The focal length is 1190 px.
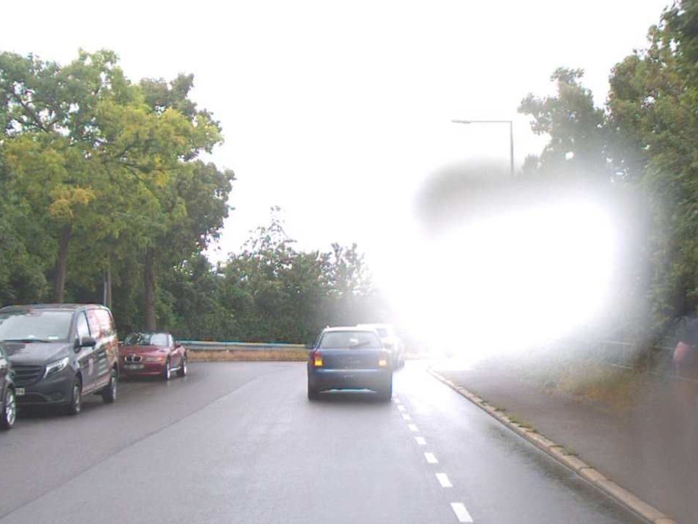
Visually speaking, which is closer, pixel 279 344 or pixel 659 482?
pixel 659 482

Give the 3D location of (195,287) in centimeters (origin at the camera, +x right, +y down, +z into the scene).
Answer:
(-696, 113, 5419)

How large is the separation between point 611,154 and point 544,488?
10.8 meters

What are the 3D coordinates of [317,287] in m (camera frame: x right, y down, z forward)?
(-1.58, 1.26, 59.75)

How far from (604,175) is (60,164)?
13.5m

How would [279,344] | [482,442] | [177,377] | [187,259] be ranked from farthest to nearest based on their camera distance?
[279,344] → [187,259] → [177,377] → [482,442]

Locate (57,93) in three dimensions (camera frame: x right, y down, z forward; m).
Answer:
(-7.24, -3.98, 30.05)

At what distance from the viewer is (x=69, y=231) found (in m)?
32.0

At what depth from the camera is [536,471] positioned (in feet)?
42.6

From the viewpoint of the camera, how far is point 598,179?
2107 cm

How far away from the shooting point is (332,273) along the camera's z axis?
203ft

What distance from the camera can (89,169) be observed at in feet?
97.9

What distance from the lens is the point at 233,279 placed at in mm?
56618

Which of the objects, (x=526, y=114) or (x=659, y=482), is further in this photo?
(x=526, y=114)

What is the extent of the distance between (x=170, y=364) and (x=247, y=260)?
95.5 feet

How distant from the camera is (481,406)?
22.6 metres

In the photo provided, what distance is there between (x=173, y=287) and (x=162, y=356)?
73.4ft

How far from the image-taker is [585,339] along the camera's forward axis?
2802cm

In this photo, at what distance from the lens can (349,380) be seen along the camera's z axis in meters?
23.1

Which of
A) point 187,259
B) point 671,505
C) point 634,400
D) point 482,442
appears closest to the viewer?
point 671,505

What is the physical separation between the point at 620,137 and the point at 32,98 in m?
17.2

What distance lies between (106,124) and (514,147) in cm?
1785

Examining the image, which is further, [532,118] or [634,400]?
[532,118]
